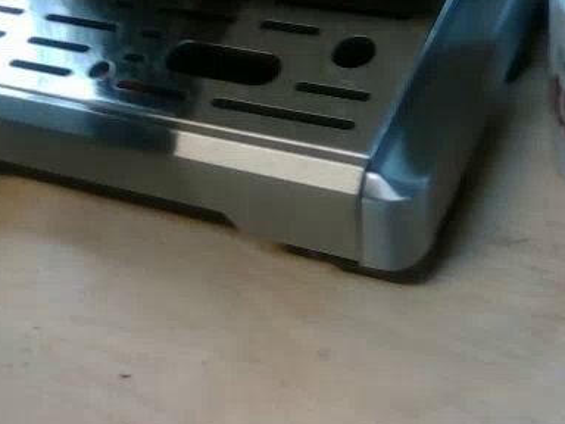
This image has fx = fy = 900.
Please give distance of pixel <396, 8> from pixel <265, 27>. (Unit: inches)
2.3 inches
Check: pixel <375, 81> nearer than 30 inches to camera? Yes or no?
yes
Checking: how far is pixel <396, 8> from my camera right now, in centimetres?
39.5 centimetres
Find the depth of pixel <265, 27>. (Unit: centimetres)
41.0 centimetres
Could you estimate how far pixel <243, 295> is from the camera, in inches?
15.5 inches
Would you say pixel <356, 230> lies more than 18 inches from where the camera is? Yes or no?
no
